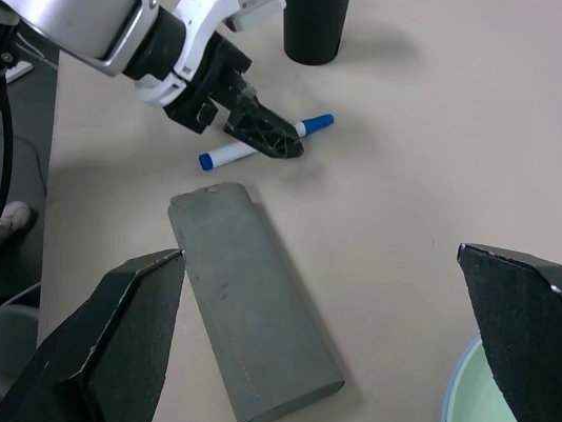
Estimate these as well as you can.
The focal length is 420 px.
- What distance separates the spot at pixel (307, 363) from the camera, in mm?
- Roughly 229 millimetres from the viewpoint.
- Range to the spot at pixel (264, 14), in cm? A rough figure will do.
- Around 29 centimetres.
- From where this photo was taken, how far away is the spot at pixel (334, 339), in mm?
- That's 259 millimetres.
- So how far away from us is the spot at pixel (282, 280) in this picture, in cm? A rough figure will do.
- About 26 centimetres.
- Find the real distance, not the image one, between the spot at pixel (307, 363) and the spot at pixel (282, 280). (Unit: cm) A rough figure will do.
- About 5 centimetres apart.
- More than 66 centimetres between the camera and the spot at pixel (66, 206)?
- no
